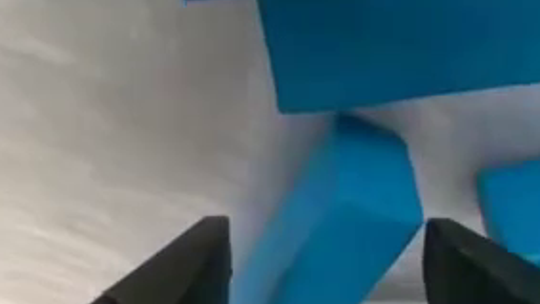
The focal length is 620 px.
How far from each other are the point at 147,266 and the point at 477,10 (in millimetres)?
55

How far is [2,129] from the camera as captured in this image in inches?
4.58

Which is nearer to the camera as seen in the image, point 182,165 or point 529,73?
point 529,73

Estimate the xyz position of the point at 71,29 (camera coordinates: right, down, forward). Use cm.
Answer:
(-3.3, -2.0, 10.4)

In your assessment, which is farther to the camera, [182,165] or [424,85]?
[182,165]

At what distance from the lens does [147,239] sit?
0.431 ft

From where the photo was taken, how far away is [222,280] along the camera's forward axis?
0.092 meters

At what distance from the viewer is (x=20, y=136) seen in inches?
4.62

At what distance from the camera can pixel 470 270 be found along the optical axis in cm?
9.0

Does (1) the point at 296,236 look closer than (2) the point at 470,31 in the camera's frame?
No

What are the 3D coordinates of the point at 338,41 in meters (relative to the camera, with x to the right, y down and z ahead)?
(0.009, -0.015, 0.084)

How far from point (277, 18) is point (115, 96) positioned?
0.041 meters

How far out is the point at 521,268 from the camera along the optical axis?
83mm

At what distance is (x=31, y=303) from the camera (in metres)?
0.146

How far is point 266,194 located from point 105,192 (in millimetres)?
32

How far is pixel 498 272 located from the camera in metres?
0.083
